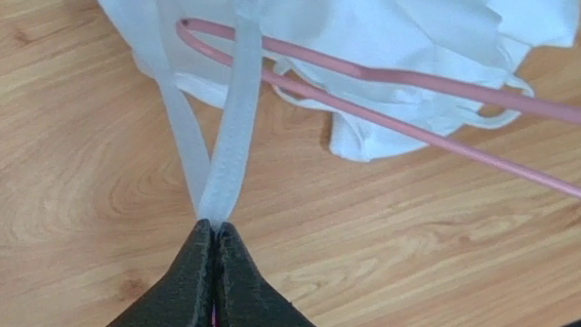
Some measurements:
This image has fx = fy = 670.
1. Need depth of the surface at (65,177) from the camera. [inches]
It's 13.0 inches away.
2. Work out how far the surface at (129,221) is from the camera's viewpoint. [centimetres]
Somewhere near 34.2 centimetres.
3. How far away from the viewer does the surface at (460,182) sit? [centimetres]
Close to 38.4 centimetres.
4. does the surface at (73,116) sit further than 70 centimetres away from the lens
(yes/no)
No
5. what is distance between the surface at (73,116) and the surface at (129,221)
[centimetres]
About 6.2 centimetres, straight-line.
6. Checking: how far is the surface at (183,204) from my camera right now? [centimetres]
I'd estimate 34.8 centimetres.
